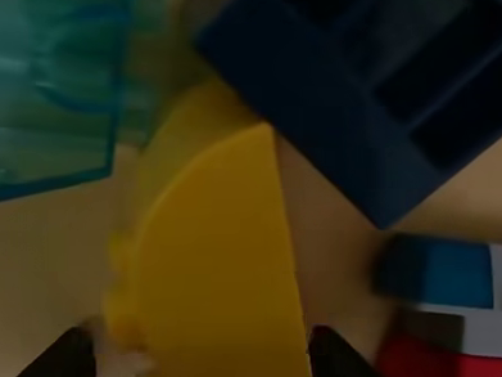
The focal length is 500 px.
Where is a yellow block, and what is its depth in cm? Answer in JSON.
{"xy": [203, 300], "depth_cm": 6.6}
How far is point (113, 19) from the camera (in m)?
0.067
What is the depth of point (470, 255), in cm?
9.3
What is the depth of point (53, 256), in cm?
9.4
